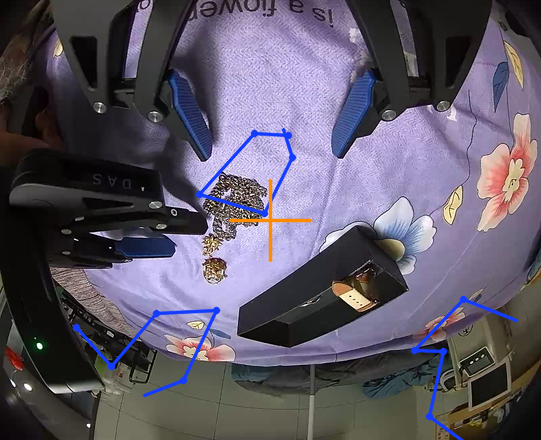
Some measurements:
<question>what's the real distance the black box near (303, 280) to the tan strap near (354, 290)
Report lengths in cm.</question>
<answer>~5.8cm</answer>
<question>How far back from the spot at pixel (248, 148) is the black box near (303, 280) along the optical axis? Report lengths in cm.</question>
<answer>~6.4cm</answer>
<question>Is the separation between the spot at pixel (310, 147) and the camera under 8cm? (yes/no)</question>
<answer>no</answer>
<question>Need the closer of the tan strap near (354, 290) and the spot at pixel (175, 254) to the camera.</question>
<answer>the tan strap near (354, 290)</answer>
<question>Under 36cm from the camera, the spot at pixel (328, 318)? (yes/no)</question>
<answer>yes</answer>
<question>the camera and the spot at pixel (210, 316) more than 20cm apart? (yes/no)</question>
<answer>yes</answer>
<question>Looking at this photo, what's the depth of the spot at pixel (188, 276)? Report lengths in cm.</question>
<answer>~21.6cm</answer>
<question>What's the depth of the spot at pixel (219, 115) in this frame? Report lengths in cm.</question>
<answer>~11.7cm</answer>
